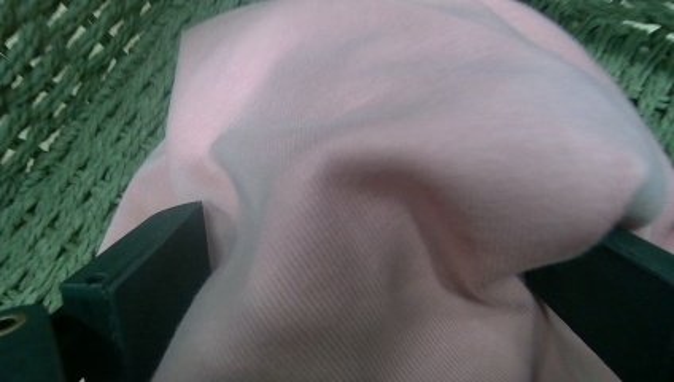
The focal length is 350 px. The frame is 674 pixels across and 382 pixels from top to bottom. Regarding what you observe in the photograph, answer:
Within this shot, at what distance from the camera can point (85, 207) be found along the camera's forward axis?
0.432ft

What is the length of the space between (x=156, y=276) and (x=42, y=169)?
0.110 m

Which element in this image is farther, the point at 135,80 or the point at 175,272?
the point at 135,80

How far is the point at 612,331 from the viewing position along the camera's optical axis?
0.066 metres

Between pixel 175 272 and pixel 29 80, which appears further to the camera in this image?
pixel 29 80

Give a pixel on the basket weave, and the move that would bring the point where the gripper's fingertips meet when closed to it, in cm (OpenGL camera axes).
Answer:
(64, 104), offset (-11.6, 4.1, -2.3)

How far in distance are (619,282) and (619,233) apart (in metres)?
0.011

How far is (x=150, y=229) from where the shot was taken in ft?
0.245

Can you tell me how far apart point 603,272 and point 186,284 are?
0.286 ft

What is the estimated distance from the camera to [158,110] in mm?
142

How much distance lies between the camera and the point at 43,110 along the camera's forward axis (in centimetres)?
12.8

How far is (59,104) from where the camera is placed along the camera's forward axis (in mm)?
132

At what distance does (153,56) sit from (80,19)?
0.097 feet

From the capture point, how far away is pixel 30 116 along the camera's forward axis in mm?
125

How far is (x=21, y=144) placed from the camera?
126 mm

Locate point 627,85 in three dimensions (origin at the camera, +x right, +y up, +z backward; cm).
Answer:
(11.4, 4.1, -13.4)

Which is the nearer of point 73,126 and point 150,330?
point 150,330

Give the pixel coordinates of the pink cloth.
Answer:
[414,198]

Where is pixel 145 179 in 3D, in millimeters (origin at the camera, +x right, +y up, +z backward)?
(-58, 3, -104)
